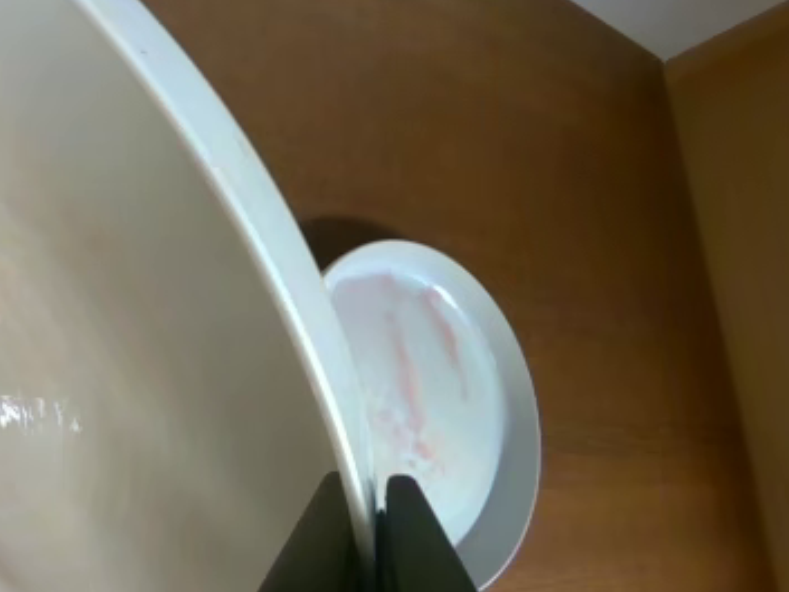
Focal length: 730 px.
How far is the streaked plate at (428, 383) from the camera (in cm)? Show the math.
Actual span ~ 18.8 cm
Edges: (406, 243), (492, 583)
Apparent span = sqrt((492 - 406)**2 + (583 - 243)**2) = 351 px
Distance = focal length * actual span / apparent span = 730 * 18.8 / 351 = 39.1 cm
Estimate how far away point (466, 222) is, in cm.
49.0
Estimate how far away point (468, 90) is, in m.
0.541
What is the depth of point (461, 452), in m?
0.417
